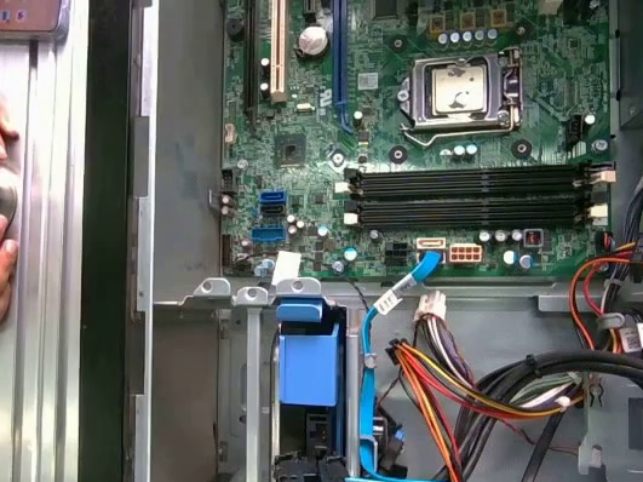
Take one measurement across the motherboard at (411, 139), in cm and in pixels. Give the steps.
True span ≈ 24.9 cm
Edge pixels: (223, 139), (610, 139)
Apparent span = 610 − 223 = 387 px
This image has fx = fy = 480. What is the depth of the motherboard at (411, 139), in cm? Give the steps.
Distance from the camera = focal length × true span / apparent span = 480 × 24.9 / 387 = 30.9 cm
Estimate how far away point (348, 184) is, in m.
0.308
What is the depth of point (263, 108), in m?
0.340
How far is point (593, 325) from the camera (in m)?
0.285
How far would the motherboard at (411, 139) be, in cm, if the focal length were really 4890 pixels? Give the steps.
Distance from the camera = focal length × true span / apparent span = 4890 × 24.9 / 387 = 314.6 cm
